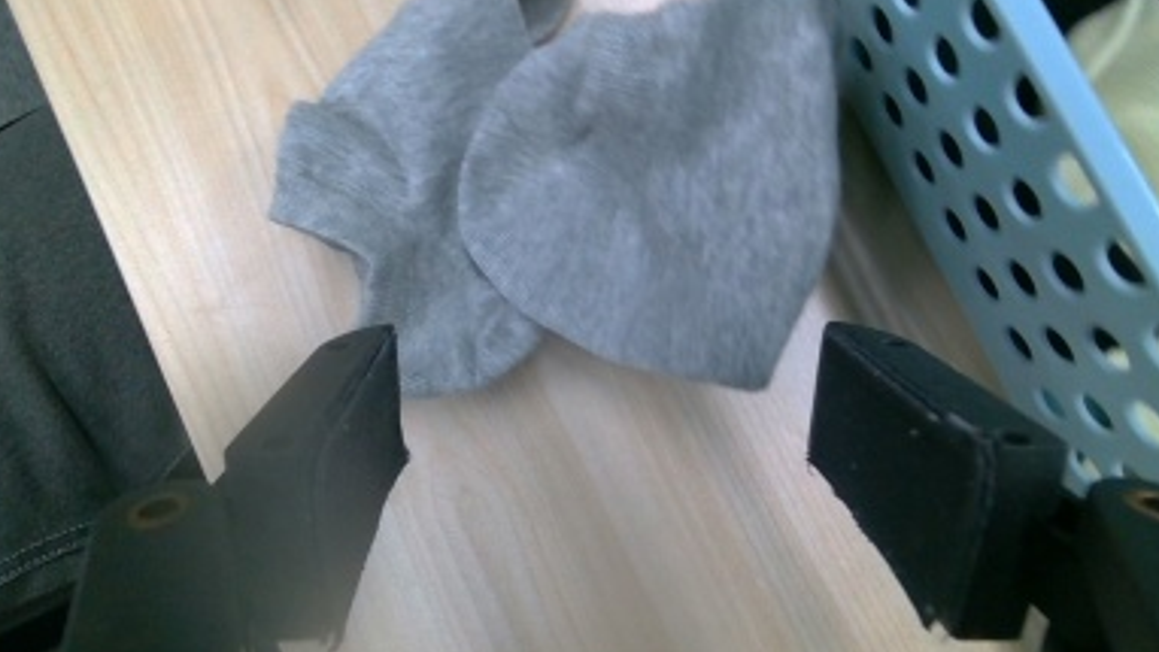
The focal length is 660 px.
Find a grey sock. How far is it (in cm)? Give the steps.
Position in the image: (620, 177)
Edges: (277, 180), (838, 180)
Size in pixels = 838 − 277 = 561 px
Physical size ≈ 13.3 cm
Depth = focal length × physical size / size in pixels = 660 × 13.3 / 561 = 15.6 cm
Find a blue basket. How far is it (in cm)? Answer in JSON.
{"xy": [1030, 192], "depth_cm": 12.3}
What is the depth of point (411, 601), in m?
0.192
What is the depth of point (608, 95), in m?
0.156
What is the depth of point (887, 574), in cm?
17.1
